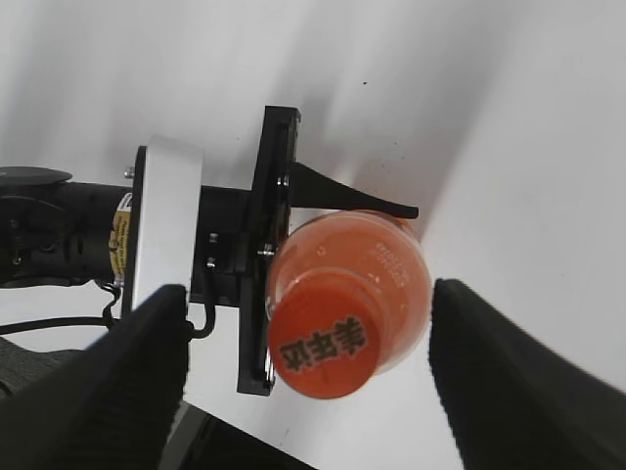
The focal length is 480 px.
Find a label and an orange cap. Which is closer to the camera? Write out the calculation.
Label: pixel (118, 240), depth: about 25.4 cm
Orange cap: pixel (325, 333), depth: about 11.5 cm
Comparison: 11.5 < 25.4
Answer: orange cap
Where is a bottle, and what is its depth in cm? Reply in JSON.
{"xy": [350, 289], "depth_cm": 12.1}
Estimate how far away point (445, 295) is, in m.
0.107
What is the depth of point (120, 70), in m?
0.382
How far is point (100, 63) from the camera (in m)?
0.385
